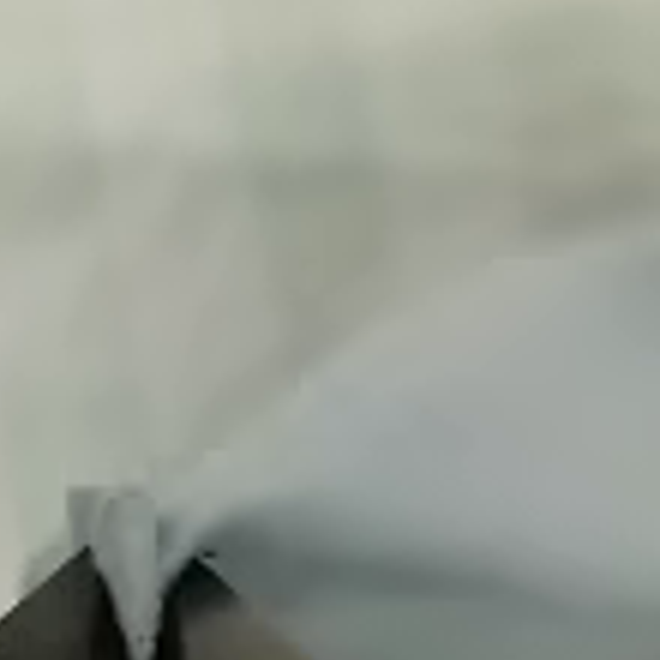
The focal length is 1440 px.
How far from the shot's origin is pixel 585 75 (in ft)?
1.380

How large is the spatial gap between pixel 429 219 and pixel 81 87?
10.1cm

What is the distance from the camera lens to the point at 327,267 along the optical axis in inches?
15.32

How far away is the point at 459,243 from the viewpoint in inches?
15.79

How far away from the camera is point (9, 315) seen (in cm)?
36.2

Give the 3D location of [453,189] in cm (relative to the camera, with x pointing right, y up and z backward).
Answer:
(3.3, 3.9, -40.4)

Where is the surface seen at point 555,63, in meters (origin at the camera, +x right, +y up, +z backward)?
(0.063, 0.075, -0.418)

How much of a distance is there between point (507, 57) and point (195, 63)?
3.52 inches

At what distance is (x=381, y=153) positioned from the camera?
399 millimetres

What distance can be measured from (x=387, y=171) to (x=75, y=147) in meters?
0.085

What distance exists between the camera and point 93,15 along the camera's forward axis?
0.380m

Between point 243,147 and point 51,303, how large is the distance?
0.221 feet

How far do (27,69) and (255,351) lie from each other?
0.312 feet

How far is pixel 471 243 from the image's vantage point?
15.83 inches

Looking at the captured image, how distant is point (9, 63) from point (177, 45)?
0.149 feet

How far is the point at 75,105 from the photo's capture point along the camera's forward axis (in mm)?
376

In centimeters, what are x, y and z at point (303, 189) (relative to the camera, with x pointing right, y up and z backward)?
(-0.7, 3.8, -39.1)

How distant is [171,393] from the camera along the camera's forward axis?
1.217 feet
